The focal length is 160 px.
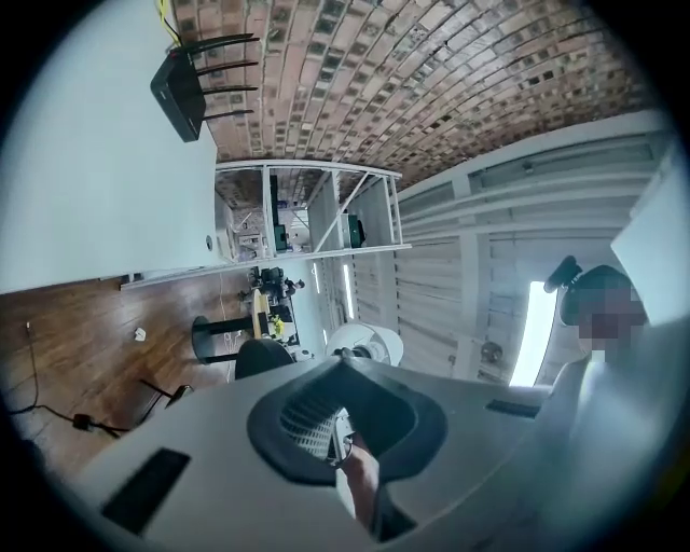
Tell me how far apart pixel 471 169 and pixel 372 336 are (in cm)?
190.4

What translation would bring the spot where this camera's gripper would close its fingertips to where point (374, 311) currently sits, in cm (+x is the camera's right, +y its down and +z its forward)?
(86.3, 100.4, 417.5)

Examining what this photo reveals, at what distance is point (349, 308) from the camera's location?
472.1cm

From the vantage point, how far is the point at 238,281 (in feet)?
13.50

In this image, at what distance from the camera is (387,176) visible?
1.33 meters

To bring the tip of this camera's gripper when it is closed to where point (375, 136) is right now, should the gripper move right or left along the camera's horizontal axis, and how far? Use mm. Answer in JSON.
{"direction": "right", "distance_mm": 208}

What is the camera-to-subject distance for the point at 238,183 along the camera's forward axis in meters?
1.21

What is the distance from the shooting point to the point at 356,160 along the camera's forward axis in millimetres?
1153

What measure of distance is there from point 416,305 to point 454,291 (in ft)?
2.96

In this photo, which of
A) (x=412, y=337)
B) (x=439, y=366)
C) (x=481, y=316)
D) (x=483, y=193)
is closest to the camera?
(x=483, y=193)

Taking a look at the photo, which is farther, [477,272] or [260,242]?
[260,242]

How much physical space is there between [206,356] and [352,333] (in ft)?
7.99

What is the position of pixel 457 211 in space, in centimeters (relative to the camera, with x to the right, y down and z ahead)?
(127.2, -66.4, 152.5)

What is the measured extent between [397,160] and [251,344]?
1544 millimetres

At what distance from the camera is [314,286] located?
5920 mm

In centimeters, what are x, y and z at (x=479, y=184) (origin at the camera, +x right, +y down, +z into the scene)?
(169.5, -108.0, 152.8)

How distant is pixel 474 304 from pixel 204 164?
2.52 m

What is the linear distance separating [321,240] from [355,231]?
13.08 inches

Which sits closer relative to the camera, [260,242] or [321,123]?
[321,123]

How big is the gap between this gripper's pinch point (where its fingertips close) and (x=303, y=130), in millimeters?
1103

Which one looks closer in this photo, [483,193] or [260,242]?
[483,193]

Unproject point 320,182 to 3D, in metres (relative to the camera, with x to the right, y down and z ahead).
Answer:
(-0.204, -0.847, 1.430)

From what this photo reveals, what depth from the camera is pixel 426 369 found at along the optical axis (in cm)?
279.0

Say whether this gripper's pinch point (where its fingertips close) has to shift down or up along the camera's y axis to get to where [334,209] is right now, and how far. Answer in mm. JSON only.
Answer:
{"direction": "up", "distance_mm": 541}

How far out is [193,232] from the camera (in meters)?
0.51

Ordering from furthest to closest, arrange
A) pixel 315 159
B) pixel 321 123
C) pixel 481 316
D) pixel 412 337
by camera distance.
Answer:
1. pixel 412 337
2. pixel 481 316
3. pixel 315 159
4. pixel 321 123

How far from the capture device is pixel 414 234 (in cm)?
222.1
